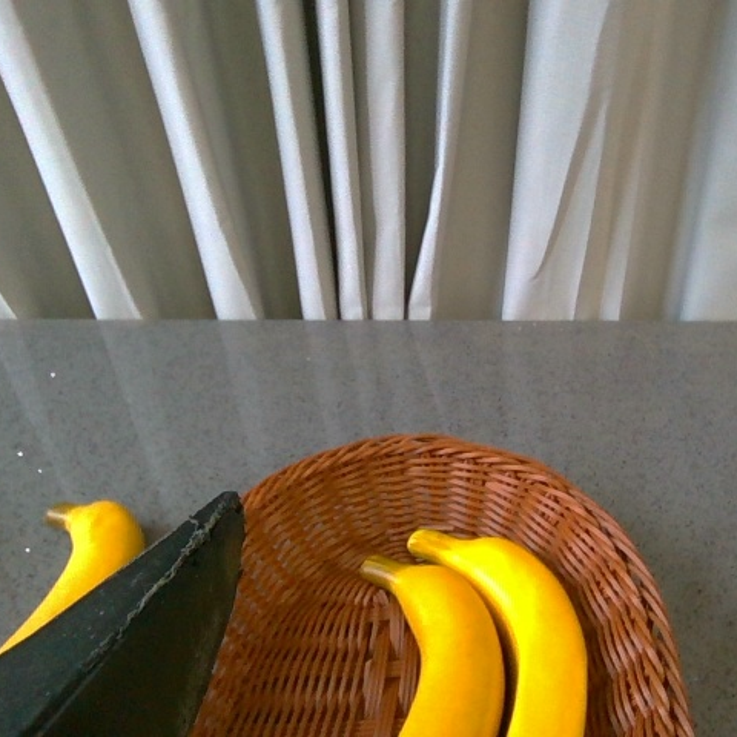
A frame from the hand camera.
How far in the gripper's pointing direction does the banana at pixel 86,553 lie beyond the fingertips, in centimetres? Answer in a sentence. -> Looking down the gripper's axis, the fingertips are behind the banana at pixel 86,553 by 17.6 cm.
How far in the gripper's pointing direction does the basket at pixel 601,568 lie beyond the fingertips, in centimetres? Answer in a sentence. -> Looking down the gripper's axis, the fingertips are behind the basket at pixel 601,568 by 14.6 cm.
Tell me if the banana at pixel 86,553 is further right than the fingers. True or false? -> false
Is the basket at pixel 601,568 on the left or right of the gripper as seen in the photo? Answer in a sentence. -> The basket at pixel 601,568 lies to the gripper's right.
